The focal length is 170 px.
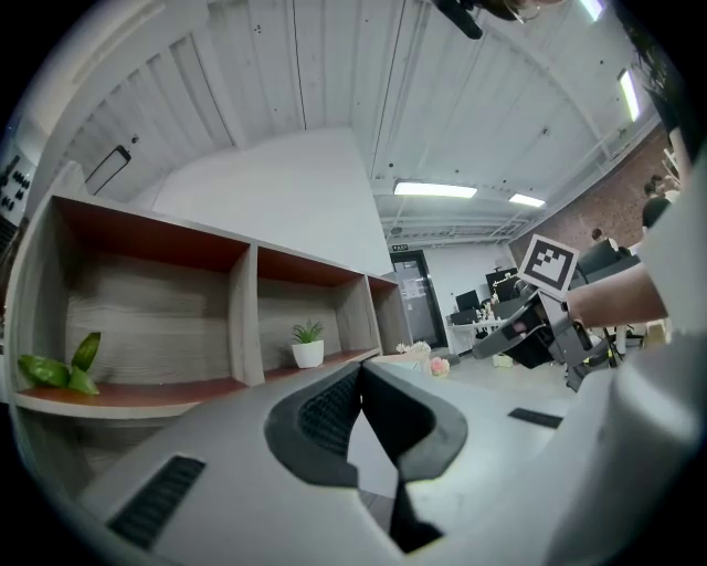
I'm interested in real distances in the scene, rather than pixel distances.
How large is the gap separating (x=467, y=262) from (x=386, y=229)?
2612mm

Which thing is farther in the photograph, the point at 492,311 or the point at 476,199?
the point at 476,199

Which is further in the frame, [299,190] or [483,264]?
[483,264]

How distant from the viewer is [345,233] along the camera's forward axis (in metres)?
0.858

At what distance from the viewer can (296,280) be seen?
41.1 centimetres

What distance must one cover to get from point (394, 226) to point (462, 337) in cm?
287.4

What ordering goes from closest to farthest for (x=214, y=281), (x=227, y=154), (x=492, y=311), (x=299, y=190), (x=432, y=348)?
(x=214, y=281) < (x=299, y=190) < (x=227, y=154) < (x=492, y=311) < (x=432, y=348)

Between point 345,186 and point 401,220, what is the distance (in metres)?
1.994

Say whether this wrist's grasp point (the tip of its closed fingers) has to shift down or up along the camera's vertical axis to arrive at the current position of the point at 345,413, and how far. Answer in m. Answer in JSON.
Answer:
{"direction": "down", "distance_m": 0.026}

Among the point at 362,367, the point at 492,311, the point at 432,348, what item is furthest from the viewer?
the point at 432,348

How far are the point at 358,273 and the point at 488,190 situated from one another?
10.924 ft

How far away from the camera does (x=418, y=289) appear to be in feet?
12.171

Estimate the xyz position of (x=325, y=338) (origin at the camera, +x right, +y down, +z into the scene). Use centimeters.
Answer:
(-9.0, 16.3, 45.2)

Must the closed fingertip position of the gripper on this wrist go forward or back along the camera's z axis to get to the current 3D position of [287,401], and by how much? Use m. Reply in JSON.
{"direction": "back", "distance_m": 0.052}

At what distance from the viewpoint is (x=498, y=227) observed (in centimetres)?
324.3

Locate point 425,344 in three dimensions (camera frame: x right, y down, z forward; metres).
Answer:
(0.238, 0.219, 0.534)

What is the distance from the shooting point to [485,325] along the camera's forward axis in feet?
7.237

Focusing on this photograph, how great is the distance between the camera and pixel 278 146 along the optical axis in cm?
110.0

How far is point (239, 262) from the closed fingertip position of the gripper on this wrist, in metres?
0.261

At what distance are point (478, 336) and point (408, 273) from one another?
2.083 m

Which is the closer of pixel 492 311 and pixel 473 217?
pixel 492 311

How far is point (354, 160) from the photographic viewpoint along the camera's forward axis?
1075mm

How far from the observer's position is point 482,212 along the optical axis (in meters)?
2.871

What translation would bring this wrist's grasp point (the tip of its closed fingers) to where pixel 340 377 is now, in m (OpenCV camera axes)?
(-0.017, 0.000, -0.025)

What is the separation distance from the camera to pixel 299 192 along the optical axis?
3.061ft

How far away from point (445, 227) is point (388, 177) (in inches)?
82.36

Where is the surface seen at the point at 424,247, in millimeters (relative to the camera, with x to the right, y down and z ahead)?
(1649, -842, 3867)
